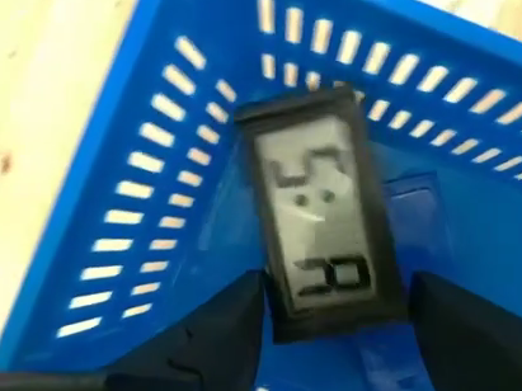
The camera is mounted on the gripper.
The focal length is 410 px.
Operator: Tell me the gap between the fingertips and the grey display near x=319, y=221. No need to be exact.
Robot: About 0.02 m
